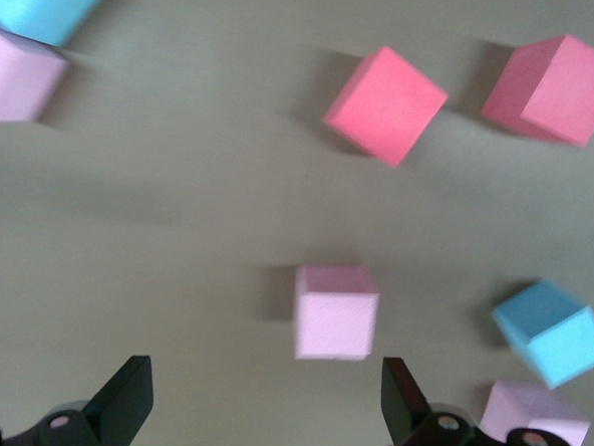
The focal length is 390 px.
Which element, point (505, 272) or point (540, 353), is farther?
point (505, 272)

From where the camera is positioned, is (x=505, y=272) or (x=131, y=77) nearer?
(x=131, y=77)

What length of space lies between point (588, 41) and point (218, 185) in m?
0.339

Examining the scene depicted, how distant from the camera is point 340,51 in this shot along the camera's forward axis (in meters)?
0.324

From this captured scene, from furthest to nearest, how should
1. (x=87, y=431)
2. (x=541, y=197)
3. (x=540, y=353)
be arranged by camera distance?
(x=541, y=197), (x=540, y=353), (x=87, y=431)

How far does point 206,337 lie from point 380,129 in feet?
0.861

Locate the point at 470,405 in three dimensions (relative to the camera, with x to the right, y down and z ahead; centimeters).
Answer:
(19.7, 20.7, 43.8)

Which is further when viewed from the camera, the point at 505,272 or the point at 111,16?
the point at 505,272

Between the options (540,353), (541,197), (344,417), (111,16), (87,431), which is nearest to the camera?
(87,431)

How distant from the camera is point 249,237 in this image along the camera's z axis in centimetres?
36.5

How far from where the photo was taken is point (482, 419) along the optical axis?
1.459 ft

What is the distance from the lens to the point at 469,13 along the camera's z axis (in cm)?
32.2

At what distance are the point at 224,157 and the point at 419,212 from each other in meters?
0.188

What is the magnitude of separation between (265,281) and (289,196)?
0.288 feet

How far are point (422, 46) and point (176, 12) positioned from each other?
7.98 inches

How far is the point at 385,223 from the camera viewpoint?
369 mm

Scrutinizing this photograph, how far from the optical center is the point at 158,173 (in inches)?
13.49

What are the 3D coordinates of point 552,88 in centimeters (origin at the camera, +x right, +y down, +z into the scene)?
(18.3, -9.6, 28.1)

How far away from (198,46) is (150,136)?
0.277 feet

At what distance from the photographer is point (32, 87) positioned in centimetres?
29.8

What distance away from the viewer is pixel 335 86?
13.05 inches

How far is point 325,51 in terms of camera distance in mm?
323

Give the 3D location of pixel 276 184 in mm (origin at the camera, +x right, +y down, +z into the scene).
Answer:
(-19, -35, 352)
